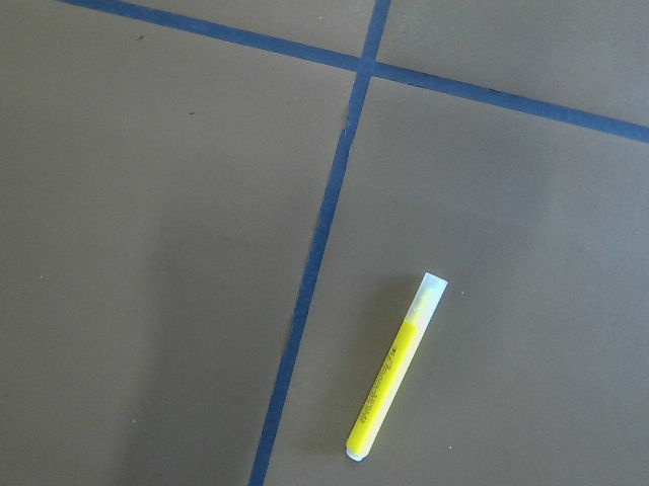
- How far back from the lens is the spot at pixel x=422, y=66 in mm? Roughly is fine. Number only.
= 321
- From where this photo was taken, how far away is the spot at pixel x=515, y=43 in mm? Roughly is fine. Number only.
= 318
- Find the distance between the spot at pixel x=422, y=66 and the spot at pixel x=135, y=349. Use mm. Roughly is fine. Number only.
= 280
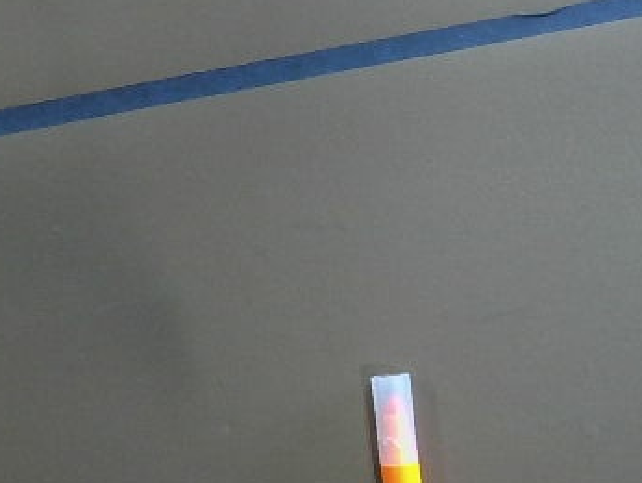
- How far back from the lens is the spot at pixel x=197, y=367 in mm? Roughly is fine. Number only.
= 349
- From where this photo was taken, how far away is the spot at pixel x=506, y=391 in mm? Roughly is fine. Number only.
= 343
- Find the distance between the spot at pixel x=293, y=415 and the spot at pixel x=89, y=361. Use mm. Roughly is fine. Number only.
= 83
